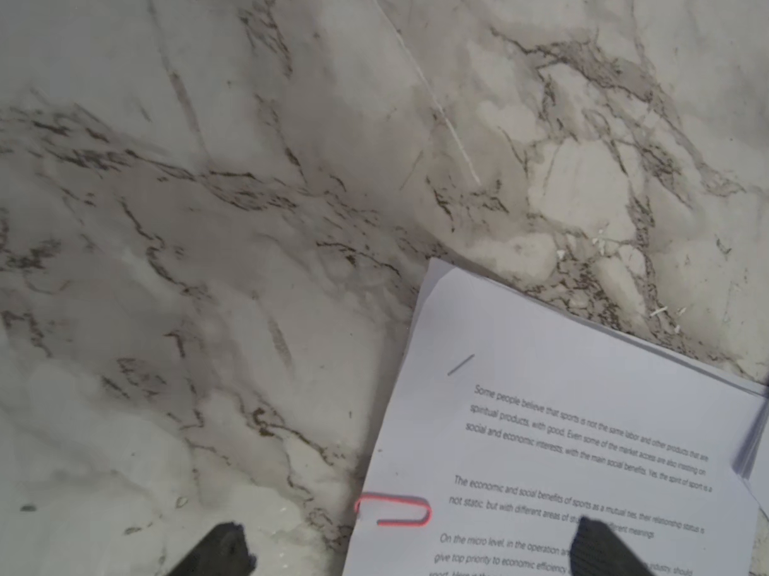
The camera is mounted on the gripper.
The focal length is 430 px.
If someone looked at this image through the back of the sheet, on which side of the pink paperclip located at (382, 497) would they see the page located at (542, 426), right or left?

left

Seen from the camera, does reaching the pink paperclip located at (382, 497) from its right put the hand between the page located at (542, 426) and the pink paperclip located at (382, 497)?

yes

